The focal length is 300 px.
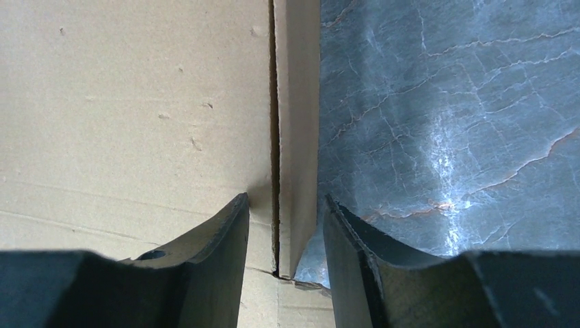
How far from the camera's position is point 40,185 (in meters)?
0.204

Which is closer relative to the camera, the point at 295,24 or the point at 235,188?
the point at 295,24

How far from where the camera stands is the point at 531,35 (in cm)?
14.0

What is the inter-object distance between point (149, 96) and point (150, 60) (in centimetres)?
1.8

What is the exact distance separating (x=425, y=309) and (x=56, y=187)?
0.236 meters

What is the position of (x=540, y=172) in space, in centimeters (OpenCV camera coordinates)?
(13.1, 0.4, 15.3)

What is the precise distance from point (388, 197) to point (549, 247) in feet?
0.285

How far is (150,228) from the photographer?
0.586 ft

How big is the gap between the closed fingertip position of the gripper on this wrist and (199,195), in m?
0.047

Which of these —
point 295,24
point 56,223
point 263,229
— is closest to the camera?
point 295,24

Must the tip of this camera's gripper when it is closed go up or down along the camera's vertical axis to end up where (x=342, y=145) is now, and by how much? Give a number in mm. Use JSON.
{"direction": "up", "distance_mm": 29}

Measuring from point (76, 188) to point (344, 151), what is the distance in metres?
0.176

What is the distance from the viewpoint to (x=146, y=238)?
18.2cm

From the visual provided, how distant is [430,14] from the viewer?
15.2 centimetres

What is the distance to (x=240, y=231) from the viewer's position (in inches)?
4.29

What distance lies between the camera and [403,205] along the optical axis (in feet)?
0.600

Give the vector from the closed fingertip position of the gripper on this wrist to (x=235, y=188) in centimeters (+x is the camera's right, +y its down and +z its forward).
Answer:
(-2.5, -0.5, 0.0)

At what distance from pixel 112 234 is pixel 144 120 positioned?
0.283 feet

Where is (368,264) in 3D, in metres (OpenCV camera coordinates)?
(0.017, 0.021, 0.062)

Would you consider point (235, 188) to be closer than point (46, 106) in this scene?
Yes

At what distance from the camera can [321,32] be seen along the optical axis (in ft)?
0.570

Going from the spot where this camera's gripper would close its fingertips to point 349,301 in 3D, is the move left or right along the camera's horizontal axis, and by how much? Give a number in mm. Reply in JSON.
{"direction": "right", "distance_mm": 17}

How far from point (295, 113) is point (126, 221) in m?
0.130

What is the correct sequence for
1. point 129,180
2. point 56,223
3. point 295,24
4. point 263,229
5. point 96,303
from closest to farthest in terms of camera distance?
point 96,303
point 295,24
point 263,229
point 129,180
point 56,223

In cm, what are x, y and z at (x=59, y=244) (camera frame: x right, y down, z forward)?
(-16.7, 5.9, 21.4)

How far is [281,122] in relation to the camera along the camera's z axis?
130 millimetres

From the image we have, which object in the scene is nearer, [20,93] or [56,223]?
[20,93]
